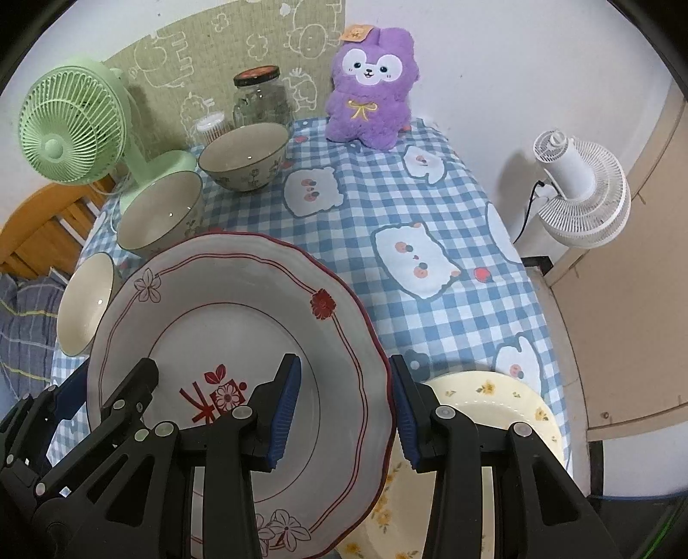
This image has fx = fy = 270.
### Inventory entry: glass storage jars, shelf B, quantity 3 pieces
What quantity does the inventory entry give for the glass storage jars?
The entry gives a quantity of 3 pieces.

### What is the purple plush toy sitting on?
It is sitting on the table with the blue and white checked cloth.

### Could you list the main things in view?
I can see a purple plush toy, a green fan, a white fan, some bowls, a glass jar with a lid, a red-trimmed plate, a yellow floral plate, a checked tablecloth and a black gripper.

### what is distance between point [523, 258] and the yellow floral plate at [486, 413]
1199 mm

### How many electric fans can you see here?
There are two fans.

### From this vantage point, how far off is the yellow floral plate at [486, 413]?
167 mm

